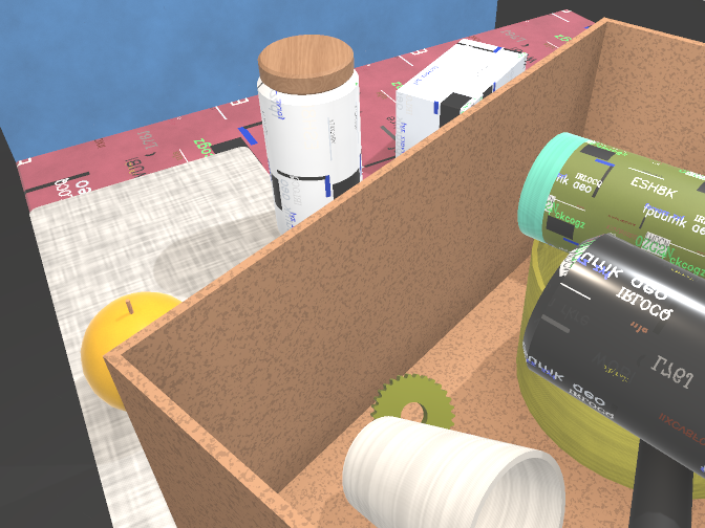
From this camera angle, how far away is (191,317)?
0.267m

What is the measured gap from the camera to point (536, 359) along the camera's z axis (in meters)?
0.292

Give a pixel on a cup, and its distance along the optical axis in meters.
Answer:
(449, 479), 0.271 meters

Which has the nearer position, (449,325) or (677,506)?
(677,506)

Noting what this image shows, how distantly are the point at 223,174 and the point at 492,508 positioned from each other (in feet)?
1.363

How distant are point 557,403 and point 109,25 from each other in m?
0.661

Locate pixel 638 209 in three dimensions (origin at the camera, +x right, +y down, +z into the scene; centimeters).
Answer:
(13.6, -2.6, 32.6)

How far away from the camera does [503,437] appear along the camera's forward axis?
0.408m

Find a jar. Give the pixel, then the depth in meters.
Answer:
[679, 364], 0.254 meters

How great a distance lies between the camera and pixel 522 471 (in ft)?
0.994

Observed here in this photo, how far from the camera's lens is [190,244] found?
0.559m

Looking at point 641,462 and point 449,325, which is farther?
point 449,325

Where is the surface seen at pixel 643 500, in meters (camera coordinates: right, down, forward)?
(0.112, 0.091, 0.264)

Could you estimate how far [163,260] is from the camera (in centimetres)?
54.6

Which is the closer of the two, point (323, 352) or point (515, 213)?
point (323, 352)

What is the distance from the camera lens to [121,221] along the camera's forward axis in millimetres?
586

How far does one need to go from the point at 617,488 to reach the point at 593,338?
0.510 ft

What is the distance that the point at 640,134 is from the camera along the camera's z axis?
1.543ft

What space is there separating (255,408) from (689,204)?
0.737 feet
